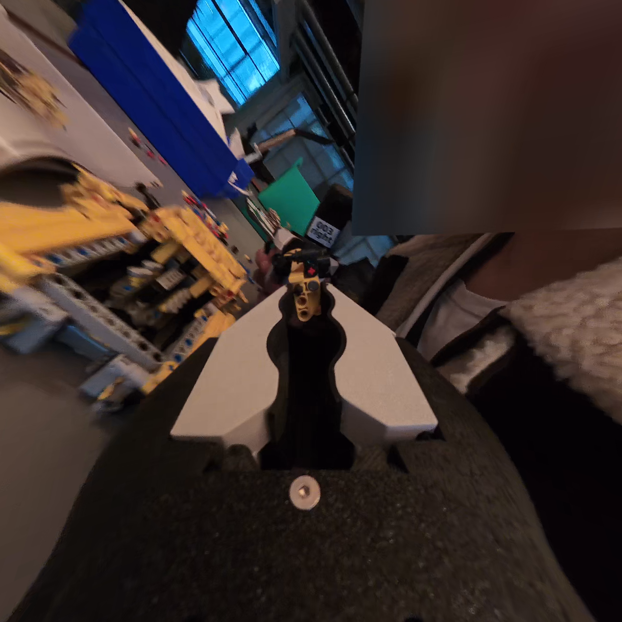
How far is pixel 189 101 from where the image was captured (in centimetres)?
41.9

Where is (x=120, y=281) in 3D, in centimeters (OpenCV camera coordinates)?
(-11.7, -1.8, 16.1)

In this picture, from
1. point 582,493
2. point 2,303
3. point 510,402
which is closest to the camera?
point 2,303

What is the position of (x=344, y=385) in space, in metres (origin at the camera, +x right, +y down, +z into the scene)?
(0.010, 0.022, 0.077)

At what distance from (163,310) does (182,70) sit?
24.19 inches

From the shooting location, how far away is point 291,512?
4.7cm

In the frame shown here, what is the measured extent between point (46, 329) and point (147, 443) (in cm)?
9.1

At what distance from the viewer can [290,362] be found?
1.206ft

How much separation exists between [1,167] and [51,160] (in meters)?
0.039

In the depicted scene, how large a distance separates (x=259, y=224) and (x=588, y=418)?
0.897 m

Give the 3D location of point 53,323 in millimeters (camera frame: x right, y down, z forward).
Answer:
(-100, 5, 101)

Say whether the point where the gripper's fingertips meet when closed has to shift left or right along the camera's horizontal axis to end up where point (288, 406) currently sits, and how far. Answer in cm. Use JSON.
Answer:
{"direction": "left", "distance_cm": 2.4}

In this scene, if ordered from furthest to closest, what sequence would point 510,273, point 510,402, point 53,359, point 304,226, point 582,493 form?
point 304,226 > point 510,273 > point 510,402 > point 582,493 > point 53,359

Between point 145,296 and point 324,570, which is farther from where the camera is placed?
point 145,296

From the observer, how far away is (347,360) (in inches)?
3.36

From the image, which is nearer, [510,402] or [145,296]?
[145,296]

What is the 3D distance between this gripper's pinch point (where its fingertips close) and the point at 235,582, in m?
0.126

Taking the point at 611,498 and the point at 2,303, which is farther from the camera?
the point at 611,498

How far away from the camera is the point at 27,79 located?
245 millimetres

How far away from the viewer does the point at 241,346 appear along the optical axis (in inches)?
3.57

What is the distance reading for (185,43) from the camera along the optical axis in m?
4.761

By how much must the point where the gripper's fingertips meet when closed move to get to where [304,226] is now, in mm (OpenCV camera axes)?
(-38, -450, 1284)

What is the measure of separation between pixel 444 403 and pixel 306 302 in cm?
8.7

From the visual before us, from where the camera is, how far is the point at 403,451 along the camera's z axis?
0.061 metres

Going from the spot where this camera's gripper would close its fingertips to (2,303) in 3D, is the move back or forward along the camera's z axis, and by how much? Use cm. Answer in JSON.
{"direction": "back", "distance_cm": 5.6}

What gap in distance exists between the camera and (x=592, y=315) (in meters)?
0.162

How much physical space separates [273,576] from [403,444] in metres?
0.036
